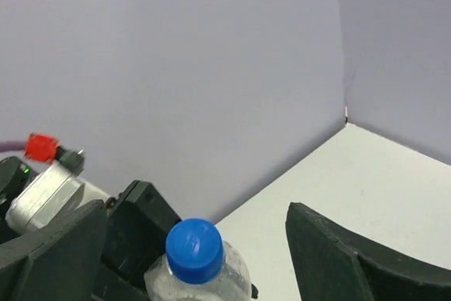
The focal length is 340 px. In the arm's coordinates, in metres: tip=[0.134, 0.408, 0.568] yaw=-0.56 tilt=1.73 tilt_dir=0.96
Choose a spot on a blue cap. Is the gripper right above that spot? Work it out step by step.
Blue cap: at (193, 242)
Where the gripper would land: (215, 248)
Offset right in the image ≈ -0.011 m
Offset up in the image ≈ 0.003 m
Image right, in the arm's axes = (cos(yaw), sin(yaw)) = (cos(-0.56), sin(-0.56)) = (0.847, -0.531)
Image up, in the arm's axes = (-sin(yaw), cos(yaw)) = (0.531, 0.847)
Move = offset right · image right + offset up · image up = -0.011 · (0.847, -0.531) + 0.003 · (0.531, 0.847) = (-0.008, 0.008) m
New position = tip + move = (0.134, 0.408) + (-0.008, 0.008) = (0.126, 0.416) m
Length of the move = √((-0.008)² + 0.008²) = 0.011 m
Lined up (within 0.02 m)? 0.011 < 0.02, so yes
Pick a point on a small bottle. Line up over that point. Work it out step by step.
Small bottle: at (198, 277)
Where the gripper would land: (215, 248)
Offset right in the image ≈ -0.013 m
Offset up in the image ≈ -0.007 m
Image right, in the arm's axes = (cos(yaw), sin(yaw)) = (cos(-0.56), sin(-0.56)) = (0.847, -0.531)
Image up, in the arm's axes = (-sin(yaw), cos(yaw)) = (0.531, 0.847)
Move = offset right · image right + offset up · image up = -0.013 · (0.847, -0.531) + (-0.007) · (0.531, 0.847) = (-0.015, 0.001) m
New position = tip + move = (0.134, 0.408) + (-0.015, 0.001) = (0.119, 0.409) m
Length of the move = √((-0.015)² + 0.001²) = 0.015 m
Lined up already (within 0.02 m)? 0.015 < 0.02, so yes
